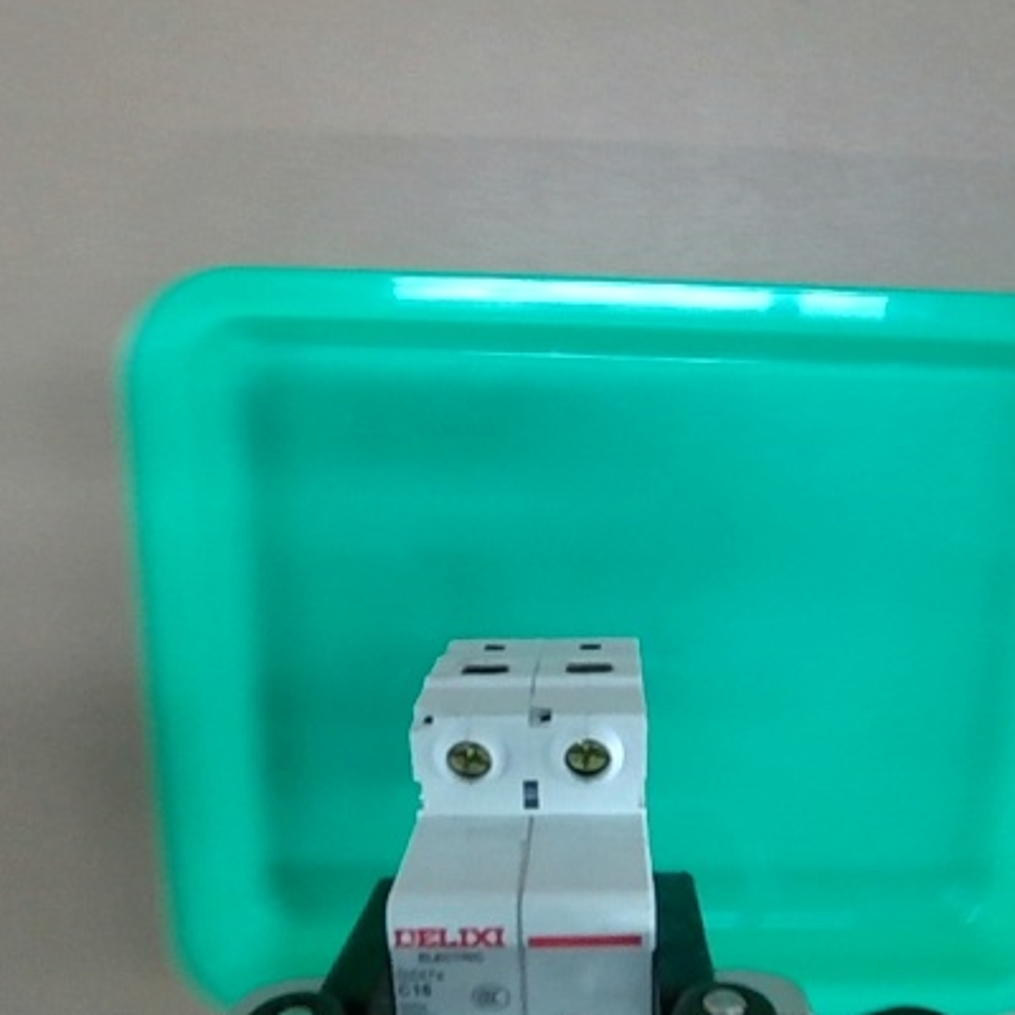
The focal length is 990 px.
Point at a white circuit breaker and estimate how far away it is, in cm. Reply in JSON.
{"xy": [521, 907], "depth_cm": 13.6}
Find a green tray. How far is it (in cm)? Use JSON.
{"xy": [864, 513], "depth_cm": 34.3}
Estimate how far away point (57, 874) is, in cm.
36.6
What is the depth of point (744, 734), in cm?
36.3
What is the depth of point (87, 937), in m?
0.37
